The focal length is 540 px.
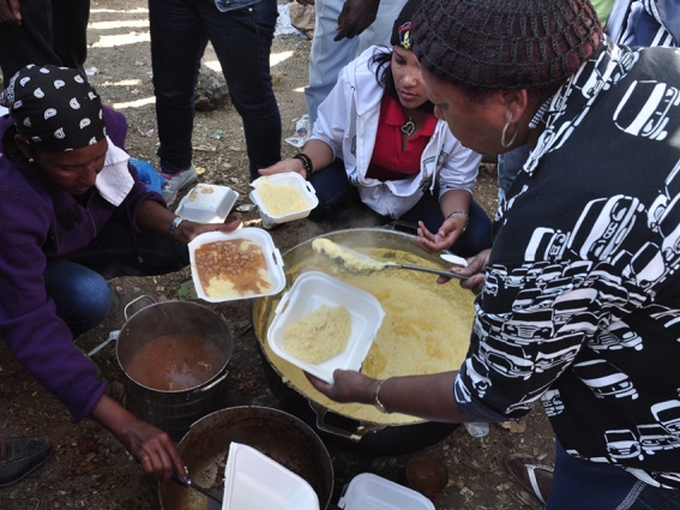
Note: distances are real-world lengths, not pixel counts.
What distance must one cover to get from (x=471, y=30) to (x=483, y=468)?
2285mm

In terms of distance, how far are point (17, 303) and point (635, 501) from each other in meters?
2.14

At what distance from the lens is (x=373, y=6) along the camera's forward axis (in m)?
3.06

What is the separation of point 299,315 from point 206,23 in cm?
185

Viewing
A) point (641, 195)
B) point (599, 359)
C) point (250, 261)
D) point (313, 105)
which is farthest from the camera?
point (313, 105)

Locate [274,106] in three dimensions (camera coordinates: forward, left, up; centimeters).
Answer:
(357, 44, 98)

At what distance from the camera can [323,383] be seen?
2.01 metres

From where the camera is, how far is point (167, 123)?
3.75 m

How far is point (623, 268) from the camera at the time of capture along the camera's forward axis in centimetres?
101

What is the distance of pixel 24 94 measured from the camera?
192cm

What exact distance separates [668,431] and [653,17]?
6.14 ft

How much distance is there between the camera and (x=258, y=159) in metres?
3.76

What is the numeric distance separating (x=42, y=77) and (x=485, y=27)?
166cm

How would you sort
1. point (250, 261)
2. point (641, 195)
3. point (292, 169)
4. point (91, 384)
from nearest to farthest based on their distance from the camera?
1. point (641, 195)
2. point (91, 384)
3. point (250, 261)
4. point (292, 169)

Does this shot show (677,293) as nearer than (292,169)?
Yes

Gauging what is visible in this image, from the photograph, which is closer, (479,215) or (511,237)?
(511,237)

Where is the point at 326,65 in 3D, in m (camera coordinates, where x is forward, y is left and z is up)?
(3.82, 0.09, 1.34)

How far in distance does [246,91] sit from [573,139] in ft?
8.86

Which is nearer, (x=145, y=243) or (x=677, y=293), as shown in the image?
(x=677, y=293)

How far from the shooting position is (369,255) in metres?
3.07

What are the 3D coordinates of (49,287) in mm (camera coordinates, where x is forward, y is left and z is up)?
(2397, 1295, -144)

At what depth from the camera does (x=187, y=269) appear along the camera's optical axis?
139 inches

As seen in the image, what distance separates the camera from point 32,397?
2715mm
